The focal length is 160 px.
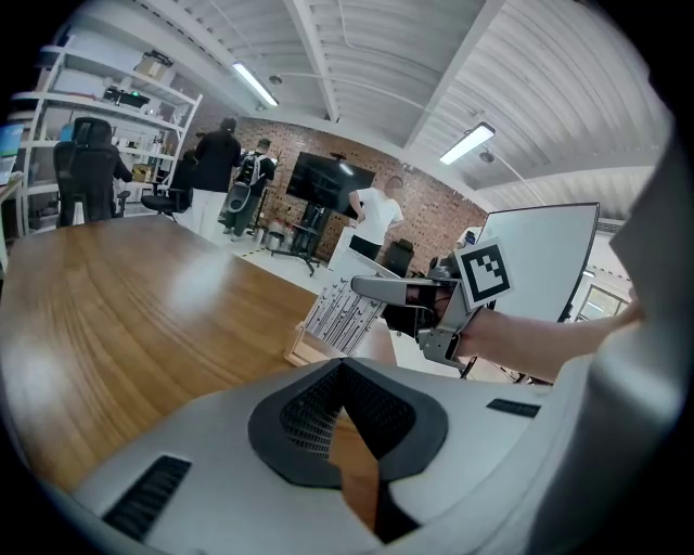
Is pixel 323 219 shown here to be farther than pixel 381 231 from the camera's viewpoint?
Yes

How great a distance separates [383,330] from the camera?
0.433 m

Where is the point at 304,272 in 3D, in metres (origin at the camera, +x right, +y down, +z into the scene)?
(-0.545, -0.014, 2.300)

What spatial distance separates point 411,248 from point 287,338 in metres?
2.985

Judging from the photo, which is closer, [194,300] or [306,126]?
[194,300]

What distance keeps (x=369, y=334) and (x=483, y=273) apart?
0.304 meters

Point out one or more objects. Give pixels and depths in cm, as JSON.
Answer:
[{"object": "holder", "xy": [306, 350], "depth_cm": 24.4}, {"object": "card", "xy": [338, 313], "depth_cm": 21.7}]

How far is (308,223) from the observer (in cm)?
249.9

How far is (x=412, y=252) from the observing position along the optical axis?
2.858 metres

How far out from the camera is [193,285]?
0.270 meters

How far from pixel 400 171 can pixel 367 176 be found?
1157mm

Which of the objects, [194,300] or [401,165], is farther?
[401,165]

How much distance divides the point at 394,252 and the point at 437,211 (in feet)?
4.034

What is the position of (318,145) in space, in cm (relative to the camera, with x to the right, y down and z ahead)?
(-44.9, -240.2, 259.5)

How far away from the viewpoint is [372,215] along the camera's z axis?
1.726 meters

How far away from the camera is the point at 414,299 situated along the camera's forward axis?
0.573 feet

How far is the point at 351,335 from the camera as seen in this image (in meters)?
0.213

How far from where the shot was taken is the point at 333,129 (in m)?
2.481
